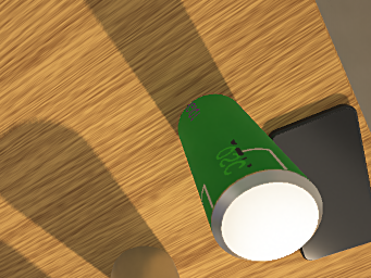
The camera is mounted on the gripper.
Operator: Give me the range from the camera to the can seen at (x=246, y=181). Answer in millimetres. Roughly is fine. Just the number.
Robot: 168
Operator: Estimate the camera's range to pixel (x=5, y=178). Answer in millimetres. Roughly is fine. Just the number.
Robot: 289
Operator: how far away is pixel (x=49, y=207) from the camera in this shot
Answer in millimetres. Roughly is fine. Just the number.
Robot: 306
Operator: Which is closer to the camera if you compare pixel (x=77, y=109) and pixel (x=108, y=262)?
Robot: pixel (x=77, y=109)
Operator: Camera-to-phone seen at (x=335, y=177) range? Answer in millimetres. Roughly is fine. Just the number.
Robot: 326
